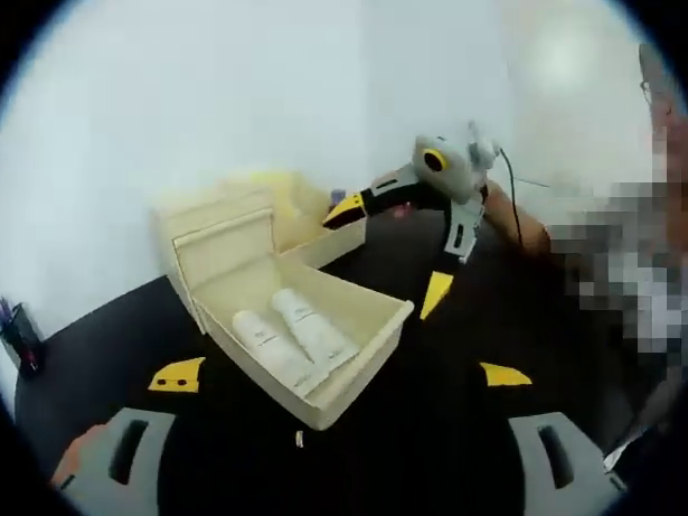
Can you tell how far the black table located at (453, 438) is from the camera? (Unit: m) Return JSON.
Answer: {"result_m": 0.127}
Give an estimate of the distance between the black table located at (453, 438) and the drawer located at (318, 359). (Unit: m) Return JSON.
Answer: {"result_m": 0.139}
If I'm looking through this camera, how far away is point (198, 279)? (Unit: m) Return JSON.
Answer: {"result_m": 0.220}
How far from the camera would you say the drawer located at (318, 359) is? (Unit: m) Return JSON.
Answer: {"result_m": 0.203}
